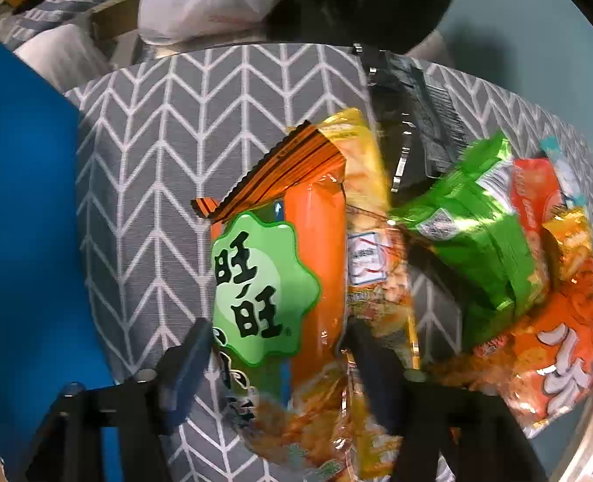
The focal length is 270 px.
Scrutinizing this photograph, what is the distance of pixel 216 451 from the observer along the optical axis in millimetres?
137

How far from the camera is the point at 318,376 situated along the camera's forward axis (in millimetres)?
95

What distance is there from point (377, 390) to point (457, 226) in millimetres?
87

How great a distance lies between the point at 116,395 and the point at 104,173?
6.02 inches

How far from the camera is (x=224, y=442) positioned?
0.457ft

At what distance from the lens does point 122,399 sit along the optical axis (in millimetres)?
57

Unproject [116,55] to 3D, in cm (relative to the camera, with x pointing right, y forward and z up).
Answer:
(-87.1, 86.7, 95.2)

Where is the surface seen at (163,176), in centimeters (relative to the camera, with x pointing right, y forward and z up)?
(-8.4, 15.2, 4.2)

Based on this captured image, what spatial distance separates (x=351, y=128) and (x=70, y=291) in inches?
7.51

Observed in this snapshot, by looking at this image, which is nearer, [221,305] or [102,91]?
[221,305]

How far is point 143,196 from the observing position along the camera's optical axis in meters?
0.150

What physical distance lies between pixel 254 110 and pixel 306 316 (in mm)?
137

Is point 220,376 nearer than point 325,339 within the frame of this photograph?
No

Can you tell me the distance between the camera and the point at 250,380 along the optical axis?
0.101m

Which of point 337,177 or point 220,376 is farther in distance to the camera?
point 220,376

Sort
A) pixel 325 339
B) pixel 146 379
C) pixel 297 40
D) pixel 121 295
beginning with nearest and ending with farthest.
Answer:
pixel 146 379 < pixel 325 339 < pixel 121 295 < pixel 297 40

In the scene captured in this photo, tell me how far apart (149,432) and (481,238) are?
153mm

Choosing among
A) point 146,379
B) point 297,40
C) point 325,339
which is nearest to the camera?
point 146,379

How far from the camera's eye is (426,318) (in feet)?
0.528

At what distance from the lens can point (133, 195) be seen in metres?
0.149

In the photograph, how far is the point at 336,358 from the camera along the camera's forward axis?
9.8 cm

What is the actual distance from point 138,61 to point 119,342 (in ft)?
1.590

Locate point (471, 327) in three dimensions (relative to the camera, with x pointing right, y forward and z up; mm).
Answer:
(123, 151, -58)
